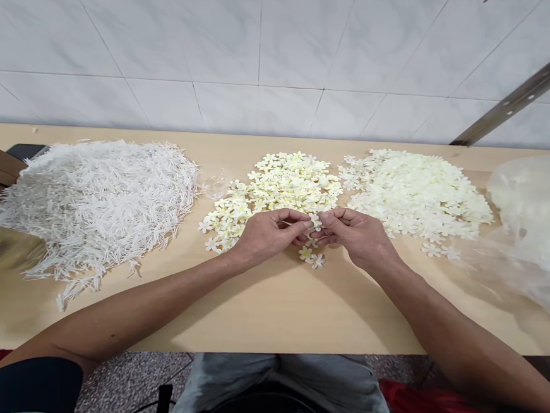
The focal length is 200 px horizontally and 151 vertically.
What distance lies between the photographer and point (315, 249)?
14.51 inches

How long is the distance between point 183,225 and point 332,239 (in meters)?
0.28

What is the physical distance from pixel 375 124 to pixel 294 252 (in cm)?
51.4

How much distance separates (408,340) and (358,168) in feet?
1.44

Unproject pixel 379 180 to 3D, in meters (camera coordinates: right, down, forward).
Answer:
(0.237, -0.079, 0.469)

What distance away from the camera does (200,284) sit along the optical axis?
0.811 ft

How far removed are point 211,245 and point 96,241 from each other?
18.1 centimetres

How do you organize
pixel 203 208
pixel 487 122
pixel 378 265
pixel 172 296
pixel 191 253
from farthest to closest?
pixel 487 122
pixel 203 208
pixel 191 253
pixel 378 265
pixel 172 296

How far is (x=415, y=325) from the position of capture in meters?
0.28

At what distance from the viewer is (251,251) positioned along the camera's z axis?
259 mm

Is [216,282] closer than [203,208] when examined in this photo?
Yes

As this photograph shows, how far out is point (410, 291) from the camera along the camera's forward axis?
263 millimetres

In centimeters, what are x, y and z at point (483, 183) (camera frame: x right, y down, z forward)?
(53.3, -7.6, 53.8)

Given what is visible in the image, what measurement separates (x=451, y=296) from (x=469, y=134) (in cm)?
60.2

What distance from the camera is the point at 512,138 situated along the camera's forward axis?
0.65 m

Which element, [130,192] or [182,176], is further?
[182,176]

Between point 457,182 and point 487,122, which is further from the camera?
point 487,122

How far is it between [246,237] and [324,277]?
6.69 inches

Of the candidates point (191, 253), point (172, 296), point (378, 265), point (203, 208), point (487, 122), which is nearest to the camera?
point (172, 296)

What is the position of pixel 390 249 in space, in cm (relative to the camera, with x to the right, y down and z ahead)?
(15.5, 7.8, 27.9)

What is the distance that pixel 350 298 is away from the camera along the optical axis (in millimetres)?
325

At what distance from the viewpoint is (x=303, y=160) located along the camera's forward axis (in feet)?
1.64

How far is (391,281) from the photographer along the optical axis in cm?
27.3
